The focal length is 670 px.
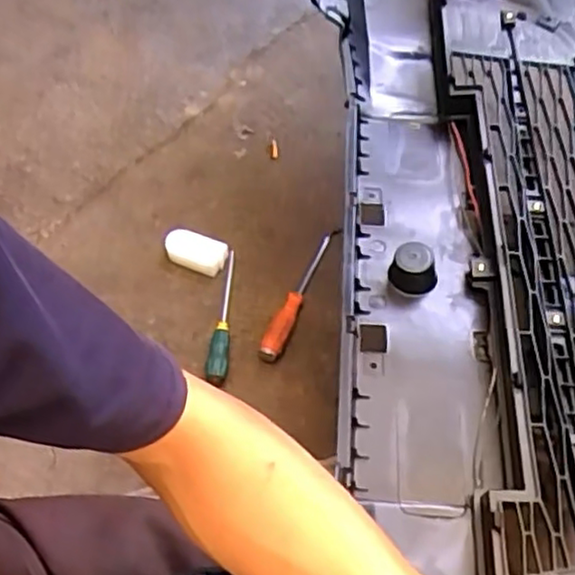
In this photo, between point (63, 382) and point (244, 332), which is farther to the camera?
point (244, 332)

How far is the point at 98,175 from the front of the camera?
3.932 feet

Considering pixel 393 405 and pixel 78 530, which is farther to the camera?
pixel 393 405

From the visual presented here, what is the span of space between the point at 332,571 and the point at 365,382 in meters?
0.353

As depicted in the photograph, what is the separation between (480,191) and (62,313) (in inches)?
24.62

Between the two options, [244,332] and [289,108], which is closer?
[244,332]

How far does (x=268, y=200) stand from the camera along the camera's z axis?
1219 millimetres

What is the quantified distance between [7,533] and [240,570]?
209 millimetres

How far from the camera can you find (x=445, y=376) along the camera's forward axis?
67.4cm

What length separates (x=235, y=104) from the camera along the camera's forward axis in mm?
1337

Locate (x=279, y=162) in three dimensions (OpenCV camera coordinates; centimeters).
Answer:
(-1.5, -23.8, 129.0)

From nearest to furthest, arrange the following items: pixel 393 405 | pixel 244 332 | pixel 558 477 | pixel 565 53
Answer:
pixel 558 477 < pixel 393 405 < pixel 565 53 < pixel 244 332

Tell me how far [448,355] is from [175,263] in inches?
21.50

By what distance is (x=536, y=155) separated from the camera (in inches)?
31.10

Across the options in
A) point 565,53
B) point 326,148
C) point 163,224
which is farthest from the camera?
point 326,148

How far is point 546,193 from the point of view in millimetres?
759

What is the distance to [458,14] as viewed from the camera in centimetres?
95.1

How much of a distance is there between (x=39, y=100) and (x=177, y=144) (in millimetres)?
246

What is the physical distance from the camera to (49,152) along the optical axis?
1.196 m

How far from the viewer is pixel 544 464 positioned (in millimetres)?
576

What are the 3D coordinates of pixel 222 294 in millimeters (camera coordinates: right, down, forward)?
(-103, 12, 1063)

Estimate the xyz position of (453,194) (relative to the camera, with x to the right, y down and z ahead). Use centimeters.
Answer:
(20.3, -11.4, 82.8)

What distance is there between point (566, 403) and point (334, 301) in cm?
45.9
